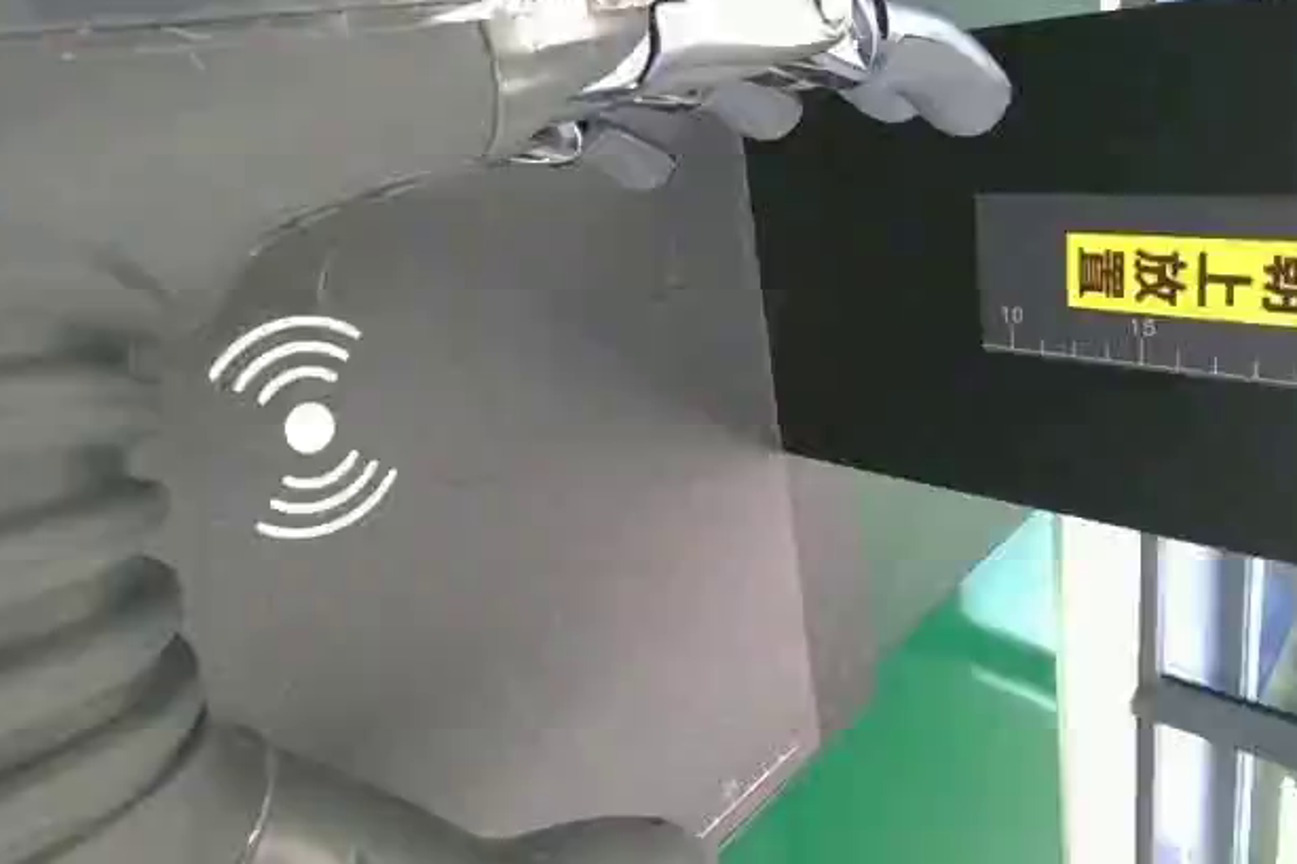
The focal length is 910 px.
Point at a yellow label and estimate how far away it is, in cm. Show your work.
Pixel: (1293, 284)
Edges: (1264, 325), (1270, 242)
Span in pixels = √((1270 − 1264)² + (325 − 242)²) = 83 px
Actual span ≈ 1.9 cm
Distance from the camera = focal length × actual span ÷ span in pixels = 910 × 1.9 ÷ 83 = 20.8 cm
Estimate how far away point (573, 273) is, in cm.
25.5
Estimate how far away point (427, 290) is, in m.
0.22
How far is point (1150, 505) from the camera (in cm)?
24.0
